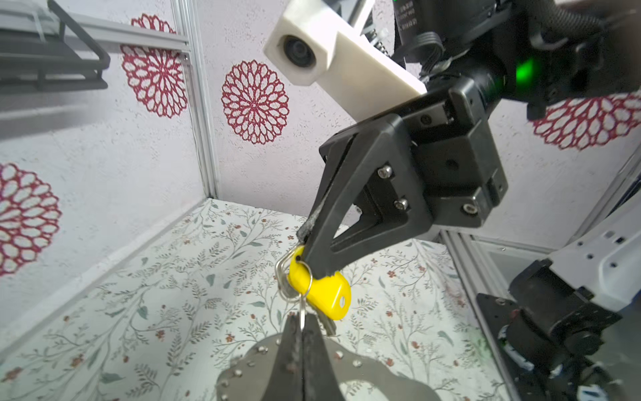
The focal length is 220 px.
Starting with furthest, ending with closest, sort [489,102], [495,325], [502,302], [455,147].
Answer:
[502,302] > [495,325] > [489,102] > [455,147]

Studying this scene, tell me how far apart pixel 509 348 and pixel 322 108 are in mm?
574

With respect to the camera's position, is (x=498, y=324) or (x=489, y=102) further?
(x=498, y=324)

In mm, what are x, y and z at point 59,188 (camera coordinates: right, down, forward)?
(-435, -17, 404)

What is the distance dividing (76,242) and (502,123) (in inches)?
36.54

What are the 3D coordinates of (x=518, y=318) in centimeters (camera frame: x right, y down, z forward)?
(33.5, 17.2, 34.5)

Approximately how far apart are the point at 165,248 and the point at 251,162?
33.1 centimetres

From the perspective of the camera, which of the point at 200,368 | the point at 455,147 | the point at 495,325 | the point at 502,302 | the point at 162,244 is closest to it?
the point at 455,147

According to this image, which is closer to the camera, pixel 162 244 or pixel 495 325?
pixel 495 325

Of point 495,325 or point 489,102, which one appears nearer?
point 489,102

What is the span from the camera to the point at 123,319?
0.38 metres

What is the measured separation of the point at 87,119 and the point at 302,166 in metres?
0.48

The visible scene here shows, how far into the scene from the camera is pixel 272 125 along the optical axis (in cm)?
65.3

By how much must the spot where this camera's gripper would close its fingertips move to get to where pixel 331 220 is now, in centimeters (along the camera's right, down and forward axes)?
(1.6, -4.0, 2.2)

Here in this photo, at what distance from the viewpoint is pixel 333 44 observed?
0.11 meters

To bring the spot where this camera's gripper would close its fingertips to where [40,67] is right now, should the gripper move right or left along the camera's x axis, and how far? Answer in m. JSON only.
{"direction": "left", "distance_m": 0.316}

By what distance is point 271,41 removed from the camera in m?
0.12

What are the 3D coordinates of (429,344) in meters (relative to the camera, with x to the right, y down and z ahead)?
(0.211, 0.224, 0.367)

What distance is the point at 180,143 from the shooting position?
2.148 feet

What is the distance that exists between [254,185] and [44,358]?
55.0cm

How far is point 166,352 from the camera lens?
1.128ft

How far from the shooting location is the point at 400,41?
0.17 m

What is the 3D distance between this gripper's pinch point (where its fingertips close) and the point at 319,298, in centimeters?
2.6

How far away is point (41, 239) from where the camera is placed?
0.39m

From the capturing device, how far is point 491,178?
11.2cm

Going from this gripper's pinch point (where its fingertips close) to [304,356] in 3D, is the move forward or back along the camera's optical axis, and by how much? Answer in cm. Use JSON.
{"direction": "back", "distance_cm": 2.5}

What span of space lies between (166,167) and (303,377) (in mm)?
682
